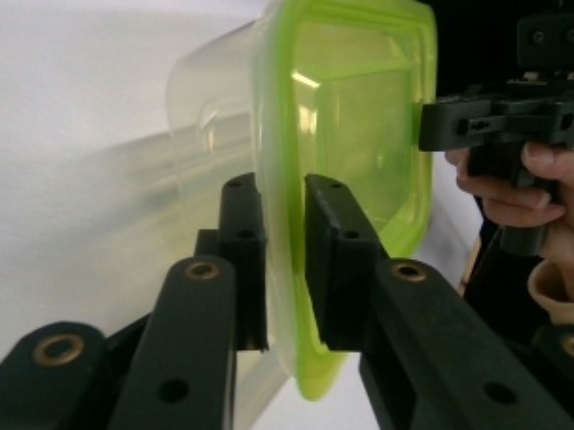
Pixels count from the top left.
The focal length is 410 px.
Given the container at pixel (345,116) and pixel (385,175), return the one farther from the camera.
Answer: Pixel (385,175) is the more distant one.
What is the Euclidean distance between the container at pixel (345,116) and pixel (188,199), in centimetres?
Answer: Best guess: 7.9 centimetres.
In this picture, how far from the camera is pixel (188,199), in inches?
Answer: That's 6.3 inches.
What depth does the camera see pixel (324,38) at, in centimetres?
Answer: Close to 15.9 centimetres.
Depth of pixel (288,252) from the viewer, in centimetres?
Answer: The camera is 10.7 centimetres from pixel (288,252).
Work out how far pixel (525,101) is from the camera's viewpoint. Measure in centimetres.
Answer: I'd say 23.3 centimetres.
